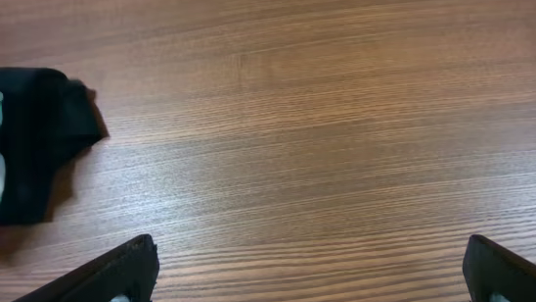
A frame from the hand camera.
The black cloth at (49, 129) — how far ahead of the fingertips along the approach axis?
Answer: 8.7 in
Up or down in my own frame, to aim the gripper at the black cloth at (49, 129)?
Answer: down
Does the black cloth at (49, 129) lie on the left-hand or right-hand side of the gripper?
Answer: left
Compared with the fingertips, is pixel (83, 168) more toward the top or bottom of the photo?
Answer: top
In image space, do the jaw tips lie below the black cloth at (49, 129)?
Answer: yes
